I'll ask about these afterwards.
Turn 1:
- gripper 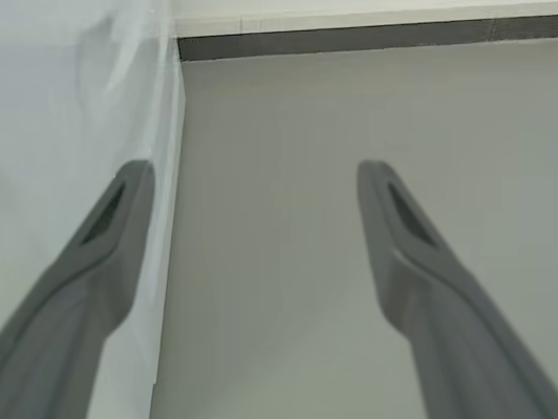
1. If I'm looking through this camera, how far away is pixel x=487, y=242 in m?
0.58 metres
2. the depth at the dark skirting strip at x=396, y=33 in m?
0.82 metres
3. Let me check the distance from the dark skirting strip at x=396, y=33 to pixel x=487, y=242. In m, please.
0.40 metres
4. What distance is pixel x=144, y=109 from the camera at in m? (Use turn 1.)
0.48 metres
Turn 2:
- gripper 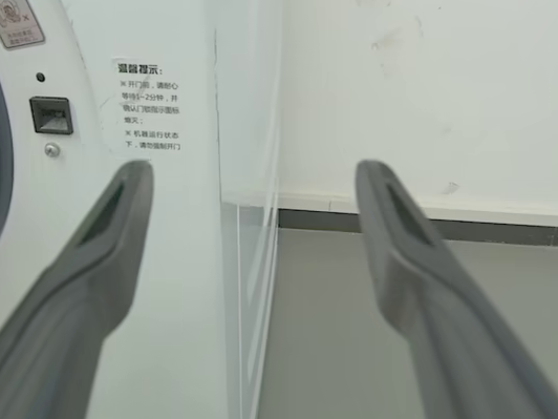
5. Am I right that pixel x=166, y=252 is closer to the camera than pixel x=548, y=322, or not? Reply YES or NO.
YES
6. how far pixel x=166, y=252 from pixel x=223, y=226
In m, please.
0.04 metres
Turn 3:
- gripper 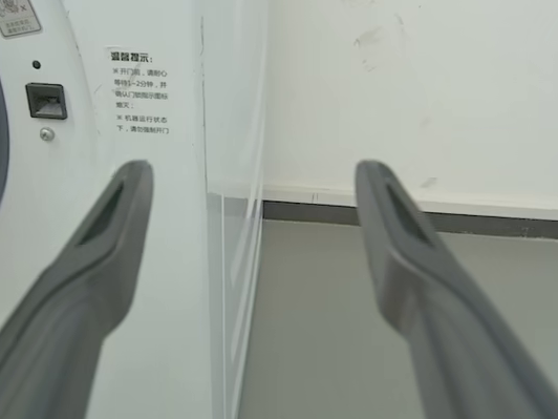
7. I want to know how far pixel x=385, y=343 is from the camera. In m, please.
0.79 metres
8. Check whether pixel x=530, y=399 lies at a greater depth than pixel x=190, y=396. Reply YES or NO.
NO
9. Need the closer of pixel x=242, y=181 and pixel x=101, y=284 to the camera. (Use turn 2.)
Pixel x=101, y=284
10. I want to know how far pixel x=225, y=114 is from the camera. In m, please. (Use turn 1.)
0.75 metres
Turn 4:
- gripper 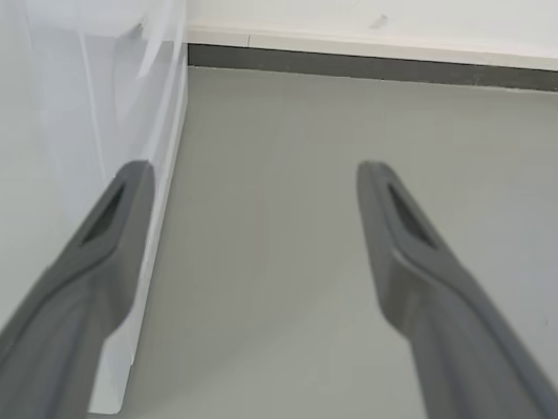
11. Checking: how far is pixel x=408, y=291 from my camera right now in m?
0.09 metres
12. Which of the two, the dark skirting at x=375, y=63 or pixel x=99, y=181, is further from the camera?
The dark skirting at x=375, y=63
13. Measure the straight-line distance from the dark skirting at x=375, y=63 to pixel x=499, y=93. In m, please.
0.22 metres
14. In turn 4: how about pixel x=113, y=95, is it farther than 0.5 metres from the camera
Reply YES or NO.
NO
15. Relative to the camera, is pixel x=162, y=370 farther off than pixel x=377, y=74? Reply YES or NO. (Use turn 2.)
NO
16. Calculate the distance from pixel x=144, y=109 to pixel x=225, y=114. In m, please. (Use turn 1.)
0.28 metres
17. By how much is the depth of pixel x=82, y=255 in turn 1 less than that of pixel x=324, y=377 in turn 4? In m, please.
0.44 metres
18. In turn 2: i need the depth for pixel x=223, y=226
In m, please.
0.30 metres
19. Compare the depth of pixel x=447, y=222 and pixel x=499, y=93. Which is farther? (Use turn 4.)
Pixel x=499, y=93
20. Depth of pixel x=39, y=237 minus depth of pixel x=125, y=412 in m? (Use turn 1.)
-0.16 metres
